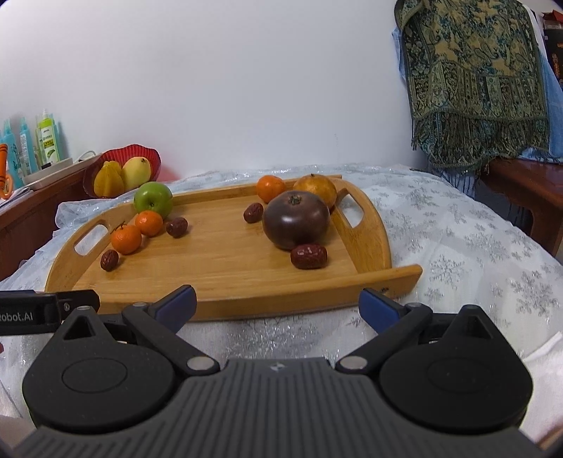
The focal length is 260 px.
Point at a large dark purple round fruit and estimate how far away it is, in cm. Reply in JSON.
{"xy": [296, 218], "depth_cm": 23.2}
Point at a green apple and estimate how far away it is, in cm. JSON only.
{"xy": [153, 196], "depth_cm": 32.4}
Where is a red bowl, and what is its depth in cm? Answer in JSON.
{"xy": [122, 155], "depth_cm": 63.7}
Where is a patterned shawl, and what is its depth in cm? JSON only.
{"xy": [474, 66], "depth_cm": 47.0}
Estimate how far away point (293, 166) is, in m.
0.72
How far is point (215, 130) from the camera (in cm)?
67.5
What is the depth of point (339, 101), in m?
0.64
